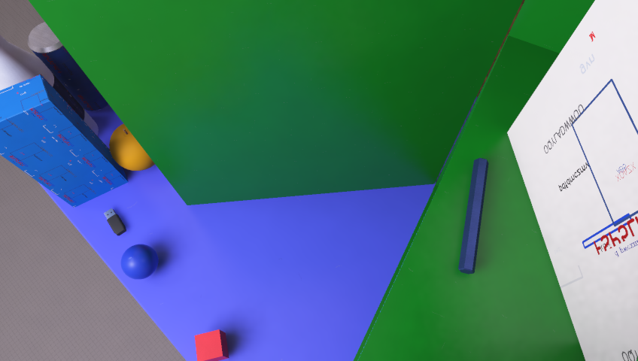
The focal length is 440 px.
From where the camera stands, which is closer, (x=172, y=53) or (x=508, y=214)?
(x=508, y=214)

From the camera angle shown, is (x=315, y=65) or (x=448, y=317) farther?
(x=315, y=65)

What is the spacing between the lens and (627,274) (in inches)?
7.87

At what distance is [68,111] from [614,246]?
1.683ft

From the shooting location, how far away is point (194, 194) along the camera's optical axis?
0.57 m

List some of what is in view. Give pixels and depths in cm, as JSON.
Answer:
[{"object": "plug", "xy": [115, 222], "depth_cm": 58.1}, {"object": "block", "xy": [211, 346], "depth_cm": 48.9}, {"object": "box", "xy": [55, 144], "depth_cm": 49.3}]

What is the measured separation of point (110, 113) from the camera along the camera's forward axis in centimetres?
66.6

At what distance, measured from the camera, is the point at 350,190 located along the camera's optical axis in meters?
0.59

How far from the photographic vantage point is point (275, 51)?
1.133ft

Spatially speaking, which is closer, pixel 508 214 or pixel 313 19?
pixel 508 214

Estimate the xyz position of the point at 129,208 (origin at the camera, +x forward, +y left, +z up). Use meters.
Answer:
(0.598, 0.256, -0.038)

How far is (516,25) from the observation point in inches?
12.99

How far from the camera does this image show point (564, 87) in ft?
0.76

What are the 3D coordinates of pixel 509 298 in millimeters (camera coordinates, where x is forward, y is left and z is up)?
(256, -110, -68)

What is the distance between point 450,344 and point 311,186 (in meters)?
0.35

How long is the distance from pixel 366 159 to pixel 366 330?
0.20 metres

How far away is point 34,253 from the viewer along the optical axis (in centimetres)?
135.8

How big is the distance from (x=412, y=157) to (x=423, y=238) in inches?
10.35
